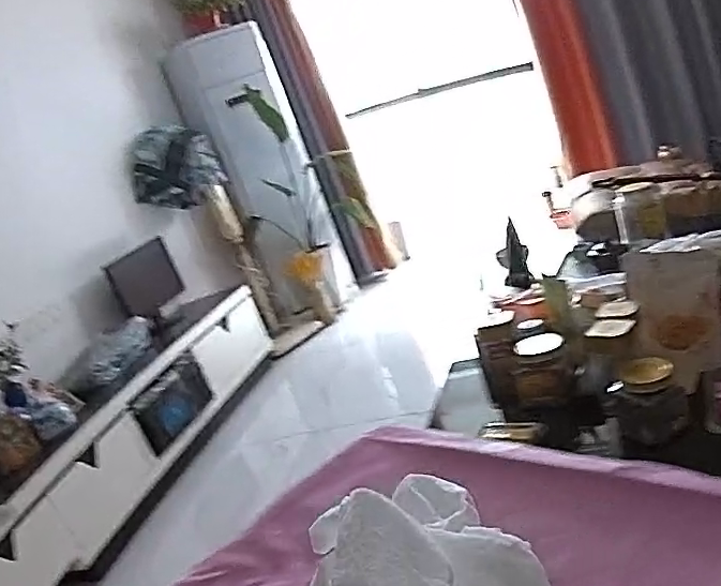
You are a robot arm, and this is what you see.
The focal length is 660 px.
How far away from the viewer does pixel [50, 381] sit? Answer: 2.3 m
What's the z-distance of pixel [565, 174] from the camera? Answer: 3.5 m
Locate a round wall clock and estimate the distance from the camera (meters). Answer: I don't see any round wall clock in this image.
